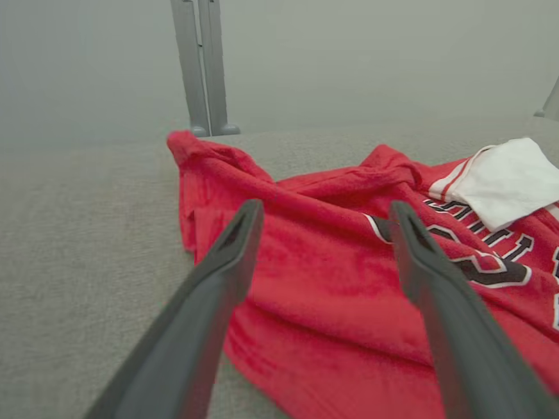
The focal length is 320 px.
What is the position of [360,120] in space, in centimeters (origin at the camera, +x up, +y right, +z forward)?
(22.0, 19.8, 73.1)

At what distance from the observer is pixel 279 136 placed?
37.6cm

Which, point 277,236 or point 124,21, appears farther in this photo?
point 124,21

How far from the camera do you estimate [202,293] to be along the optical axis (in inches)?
2.85

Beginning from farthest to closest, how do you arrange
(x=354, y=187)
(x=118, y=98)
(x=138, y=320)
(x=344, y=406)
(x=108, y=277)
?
(x=118, y=98) → (x=354, y=187) → (x=108, y=277) → (x=138, y=320) → (x=344, y=406)

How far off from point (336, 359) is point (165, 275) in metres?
0.118

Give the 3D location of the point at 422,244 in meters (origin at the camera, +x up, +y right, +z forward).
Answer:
(-0.010, 0.040, 0.083)

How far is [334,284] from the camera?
196 mm

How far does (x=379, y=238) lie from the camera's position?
0.673 feet

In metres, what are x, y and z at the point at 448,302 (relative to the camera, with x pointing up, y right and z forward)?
(-0.021, 0.038, 0.068)

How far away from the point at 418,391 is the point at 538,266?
0.134m

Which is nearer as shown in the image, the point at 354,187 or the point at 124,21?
the point at 354,187

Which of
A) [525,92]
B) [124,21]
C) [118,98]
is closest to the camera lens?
[124,21]

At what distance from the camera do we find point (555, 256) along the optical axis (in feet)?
0.650

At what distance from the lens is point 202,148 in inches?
9.98

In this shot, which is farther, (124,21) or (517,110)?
(517,110)

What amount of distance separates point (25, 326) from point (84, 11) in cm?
51.9

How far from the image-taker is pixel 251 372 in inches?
6.22

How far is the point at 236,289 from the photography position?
0.082 metres

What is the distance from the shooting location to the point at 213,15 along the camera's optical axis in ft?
1.753

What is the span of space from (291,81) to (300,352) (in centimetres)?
58.3

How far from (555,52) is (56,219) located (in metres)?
1.124

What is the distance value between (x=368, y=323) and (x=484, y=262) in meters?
0.085
